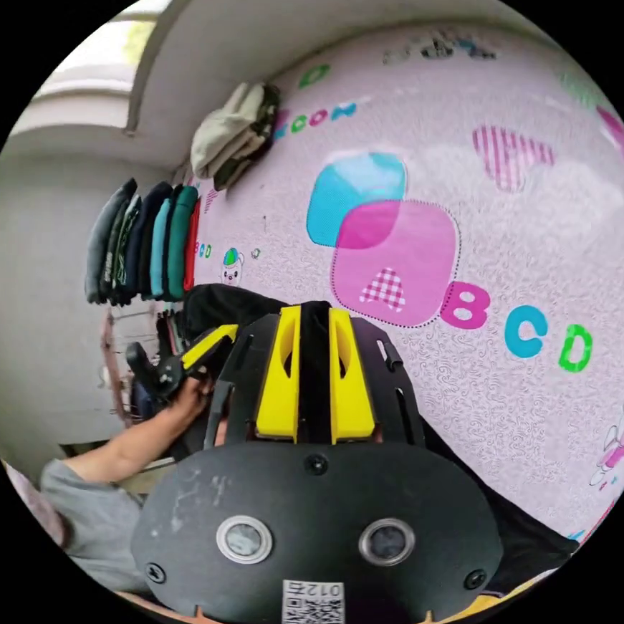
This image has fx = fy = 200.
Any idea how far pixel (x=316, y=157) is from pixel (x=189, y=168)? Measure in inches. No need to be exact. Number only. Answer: 46
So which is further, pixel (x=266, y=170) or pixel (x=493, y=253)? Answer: pixel (x=266, y=170)
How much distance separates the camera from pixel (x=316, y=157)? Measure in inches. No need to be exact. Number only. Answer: 12
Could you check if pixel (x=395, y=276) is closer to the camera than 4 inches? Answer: no
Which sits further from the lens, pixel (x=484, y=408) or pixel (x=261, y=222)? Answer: pixel (x=261, y=222)
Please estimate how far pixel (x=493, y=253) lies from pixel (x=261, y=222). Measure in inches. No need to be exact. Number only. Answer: 16
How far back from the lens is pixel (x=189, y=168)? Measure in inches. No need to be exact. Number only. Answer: 36
